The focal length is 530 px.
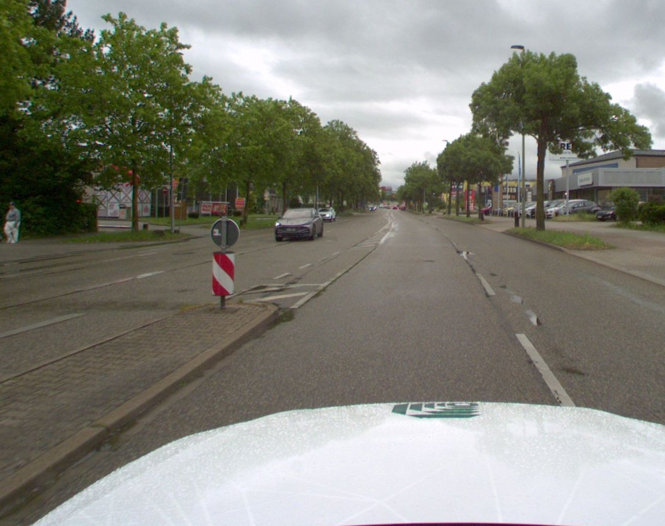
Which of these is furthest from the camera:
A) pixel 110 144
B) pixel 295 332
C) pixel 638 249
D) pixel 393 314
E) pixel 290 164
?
pixel 290 164

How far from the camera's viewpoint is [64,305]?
33.4 ft

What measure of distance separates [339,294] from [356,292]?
0.31 metres

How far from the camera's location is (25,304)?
10570mm

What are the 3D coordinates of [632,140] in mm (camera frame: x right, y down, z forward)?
(12605, -5007, 19893)

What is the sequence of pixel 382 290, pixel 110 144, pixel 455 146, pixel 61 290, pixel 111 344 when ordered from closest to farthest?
pixel 111 344 < pixel 382 290 < pixel 61 290 < pixel 110 144 < pixel 455 146

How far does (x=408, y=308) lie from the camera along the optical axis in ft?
27.2

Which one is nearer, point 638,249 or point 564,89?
point 638,249

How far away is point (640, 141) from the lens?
19.7m

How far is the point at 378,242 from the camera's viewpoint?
77.4ft

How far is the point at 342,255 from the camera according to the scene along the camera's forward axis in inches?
709

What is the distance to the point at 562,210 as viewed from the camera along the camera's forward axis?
1614 inches

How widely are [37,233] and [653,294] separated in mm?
29250

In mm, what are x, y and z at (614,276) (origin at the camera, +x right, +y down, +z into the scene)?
(6183, 330, 10725)

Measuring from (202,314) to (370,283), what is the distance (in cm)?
413

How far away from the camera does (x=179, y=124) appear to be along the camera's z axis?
96.1ft

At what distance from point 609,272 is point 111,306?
392 inches

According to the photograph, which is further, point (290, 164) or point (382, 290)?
point (290, 164)

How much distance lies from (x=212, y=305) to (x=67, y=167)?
23688mm

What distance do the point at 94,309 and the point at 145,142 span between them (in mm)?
23529

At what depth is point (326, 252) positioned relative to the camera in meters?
19.2

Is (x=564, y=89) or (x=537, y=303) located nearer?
(x=537, y=303)

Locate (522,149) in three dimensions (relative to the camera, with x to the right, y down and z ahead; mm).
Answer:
(10694, -6152, 27624)
